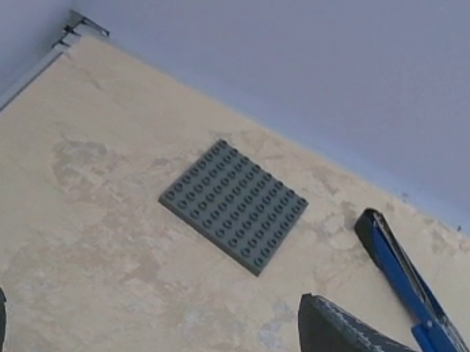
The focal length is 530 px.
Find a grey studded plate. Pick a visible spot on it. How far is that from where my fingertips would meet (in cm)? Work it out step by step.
Where the fingertips would meet: pixel (151, 306), depth ≈ 14.8 cm
Grey studded plate: pixel (228, 198), depth ≈ 56.7 cm
Forward = object depth − fingertip depth = 56.7 − 14.8 = 41.9 cm
Right of the fingertips ≈ 5.9 cm
Down from the fingertips ≈ -4.7 cm
Total distance = √(forward² + right² + down²) = √(41.9² + 5.9² + (-4.7)²) = 42.6 cm
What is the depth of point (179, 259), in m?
0.511
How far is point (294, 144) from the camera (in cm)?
67.4
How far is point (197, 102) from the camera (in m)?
0.661
